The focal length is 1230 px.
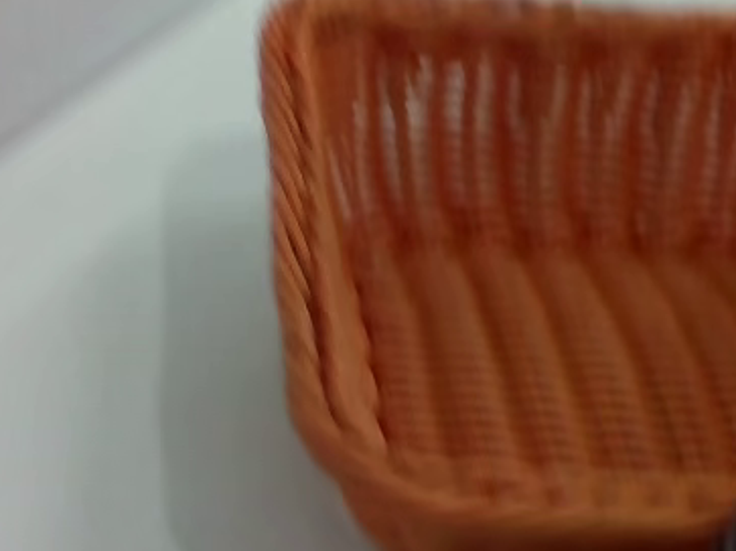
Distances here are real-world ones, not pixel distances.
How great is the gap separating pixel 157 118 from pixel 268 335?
0.476 ft

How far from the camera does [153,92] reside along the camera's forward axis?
0.635 meters

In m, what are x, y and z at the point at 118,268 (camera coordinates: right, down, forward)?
(-0.110, -0.003, 0.562)

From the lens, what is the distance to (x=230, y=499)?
1.593 feet

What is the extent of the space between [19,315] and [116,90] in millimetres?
142

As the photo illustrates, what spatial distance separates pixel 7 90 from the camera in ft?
1.870

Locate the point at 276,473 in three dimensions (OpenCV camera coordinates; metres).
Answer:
(-0.037, 0.080, 0.497)

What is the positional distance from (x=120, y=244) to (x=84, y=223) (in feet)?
0.065

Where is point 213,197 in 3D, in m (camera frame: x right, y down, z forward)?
(-0.073, -0.037, 0.600)

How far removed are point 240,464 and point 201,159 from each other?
0.180 metres

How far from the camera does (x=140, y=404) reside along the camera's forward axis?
0.514m

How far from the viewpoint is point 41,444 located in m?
0.496

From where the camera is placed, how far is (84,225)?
57.6cm

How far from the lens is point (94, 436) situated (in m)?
0.500

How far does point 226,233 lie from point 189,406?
0.101 metres

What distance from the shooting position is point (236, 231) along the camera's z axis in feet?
1.923

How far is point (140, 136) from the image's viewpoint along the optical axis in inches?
24.41

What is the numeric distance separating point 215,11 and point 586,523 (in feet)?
1.280
